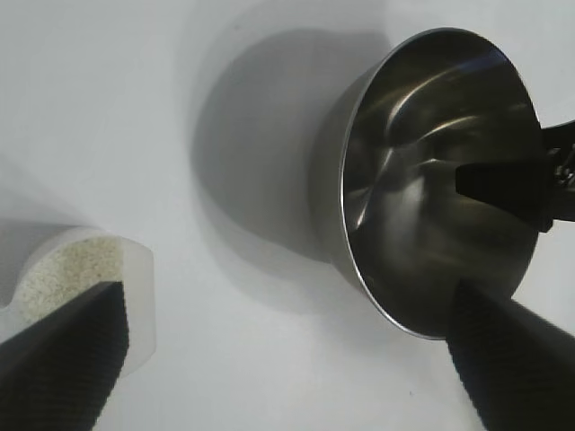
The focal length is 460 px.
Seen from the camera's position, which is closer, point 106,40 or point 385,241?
point 106,40

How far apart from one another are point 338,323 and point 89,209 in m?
0.219

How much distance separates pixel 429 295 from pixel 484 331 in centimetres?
24.5

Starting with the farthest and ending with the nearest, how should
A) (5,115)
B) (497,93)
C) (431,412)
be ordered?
1. (431,412)
2. (497,93)
3. (5,115)

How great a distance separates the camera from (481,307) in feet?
0.348

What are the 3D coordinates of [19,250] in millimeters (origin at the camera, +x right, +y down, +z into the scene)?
(-157, 27, 269)

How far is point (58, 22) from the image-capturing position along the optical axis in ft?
0.903

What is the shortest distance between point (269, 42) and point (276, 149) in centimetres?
8.0

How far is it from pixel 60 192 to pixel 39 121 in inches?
1.68

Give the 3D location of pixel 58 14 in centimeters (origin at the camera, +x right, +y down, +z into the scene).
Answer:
(-13.8, -11.1, 27.5)

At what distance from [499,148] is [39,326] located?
0.334m

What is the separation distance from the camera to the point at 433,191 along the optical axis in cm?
38.2

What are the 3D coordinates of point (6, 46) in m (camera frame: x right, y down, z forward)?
(-0.160, -0.088, 0.262)

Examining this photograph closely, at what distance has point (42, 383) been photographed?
85mm

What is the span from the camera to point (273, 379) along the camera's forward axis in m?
0.365

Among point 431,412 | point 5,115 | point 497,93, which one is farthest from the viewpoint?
point 431,412

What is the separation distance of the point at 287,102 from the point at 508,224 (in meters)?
0.190

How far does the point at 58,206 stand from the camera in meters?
0.279

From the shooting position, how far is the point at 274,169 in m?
0.355

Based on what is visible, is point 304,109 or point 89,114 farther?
point 304,109

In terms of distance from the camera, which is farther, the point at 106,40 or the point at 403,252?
the point at 403,252

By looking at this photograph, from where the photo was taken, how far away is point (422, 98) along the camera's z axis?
0.352m

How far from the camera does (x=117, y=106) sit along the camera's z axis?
0.295 meters
